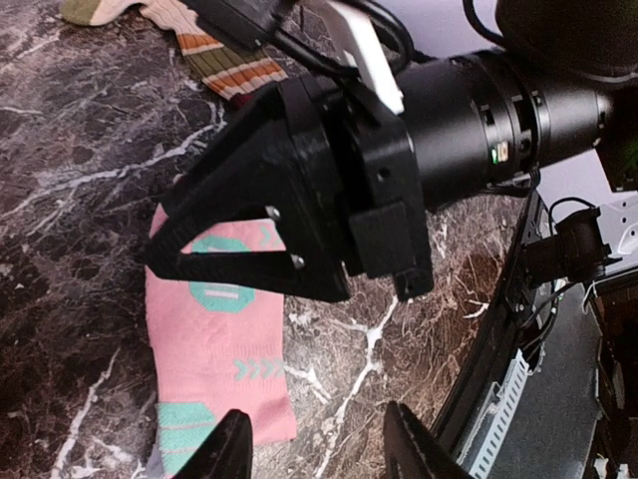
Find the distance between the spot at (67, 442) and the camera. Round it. That's 15 cm.
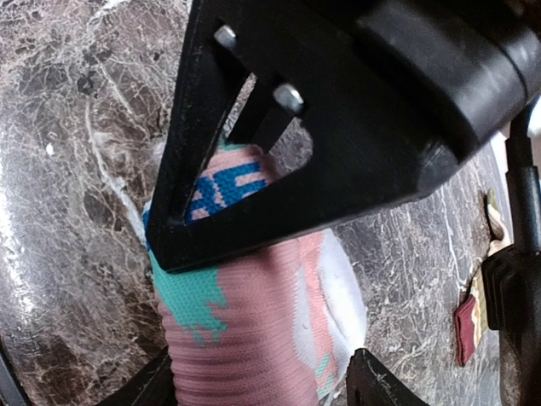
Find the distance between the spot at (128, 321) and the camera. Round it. That's 9 cm.
